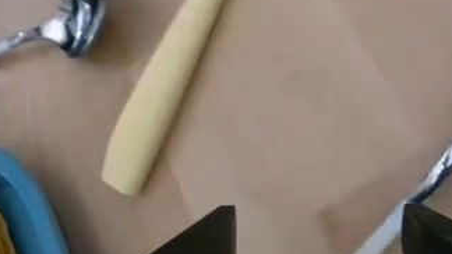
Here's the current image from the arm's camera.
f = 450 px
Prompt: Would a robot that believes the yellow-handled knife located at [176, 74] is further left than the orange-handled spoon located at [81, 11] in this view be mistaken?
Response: yes

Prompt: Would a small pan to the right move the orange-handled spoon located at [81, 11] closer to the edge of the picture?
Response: yes

